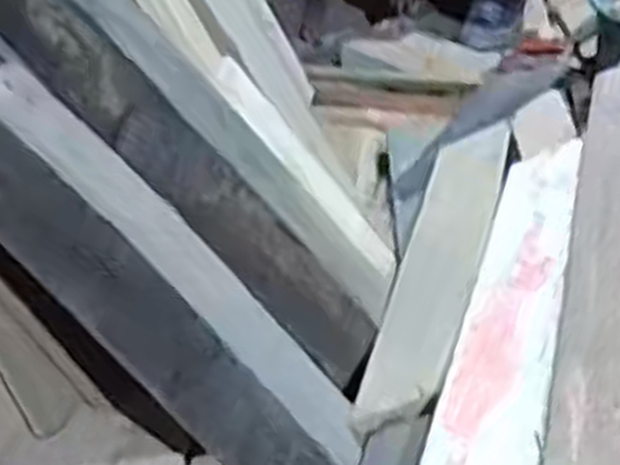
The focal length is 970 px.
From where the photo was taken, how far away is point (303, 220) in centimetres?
104.8

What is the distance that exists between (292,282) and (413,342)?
14.1 centimetres

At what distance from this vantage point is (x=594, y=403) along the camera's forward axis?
2.330 ft

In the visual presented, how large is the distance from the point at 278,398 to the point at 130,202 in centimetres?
21.6

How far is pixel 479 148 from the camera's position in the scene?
133.7 centimetres

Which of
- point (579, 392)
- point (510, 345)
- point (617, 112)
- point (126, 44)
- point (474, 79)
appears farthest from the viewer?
point (474, 79)

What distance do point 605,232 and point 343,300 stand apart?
0.277m

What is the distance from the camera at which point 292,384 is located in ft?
2.920

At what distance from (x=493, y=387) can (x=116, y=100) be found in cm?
45.1

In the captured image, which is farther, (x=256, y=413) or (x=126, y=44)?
(x=126, y=44)

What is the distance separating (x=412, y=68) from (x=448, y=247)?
24.33 inches

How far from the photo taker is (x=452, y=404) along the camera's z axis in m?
0.809

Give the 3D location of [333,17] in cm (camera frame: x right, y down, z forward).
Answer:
(4.7, -41.7, 191.3)

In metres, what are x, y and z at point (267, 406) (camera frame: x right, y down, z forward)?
(-0.039, 0.158, 0.881)

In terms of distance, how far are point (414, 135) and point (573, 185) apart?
47.3cm

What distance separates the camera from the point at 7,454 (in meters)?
1.030

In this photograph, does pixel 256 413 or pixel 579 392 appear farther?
pixel 256 413

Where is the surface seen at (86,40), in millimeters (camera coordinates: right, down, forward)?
(-217, -186, 973)

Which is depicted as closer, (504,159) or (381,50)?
(504,159)

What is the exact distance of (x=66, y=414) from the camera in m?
1.059

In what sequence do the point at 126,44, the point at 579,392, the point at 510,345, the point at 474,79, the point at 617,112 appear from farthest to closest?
the point at 474,79, the point at 617,112, the point at 126,44, the point at 510,345, the point at 579,392

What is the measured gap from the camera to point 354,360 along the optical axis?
1.017 meters

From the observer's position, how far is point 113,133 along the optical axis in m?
0.960
